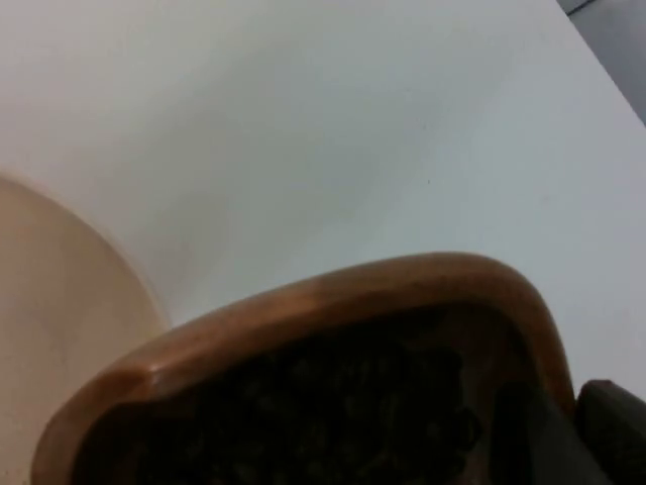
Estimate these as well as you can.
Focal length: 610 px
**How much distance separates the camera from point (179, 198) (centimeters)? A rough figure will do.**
I'd estimate 34 cm.

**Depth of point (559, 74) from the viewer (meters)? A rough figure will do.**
Close to 0.44 m.

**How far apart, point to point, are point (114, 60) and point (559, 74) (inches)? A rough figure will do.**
Just about 12 in.

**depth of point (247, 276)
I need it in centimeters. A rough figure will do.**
Somewhere near 35 cm.

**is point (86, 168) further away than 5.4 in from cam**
yes

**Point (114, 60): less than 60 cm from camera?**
yes

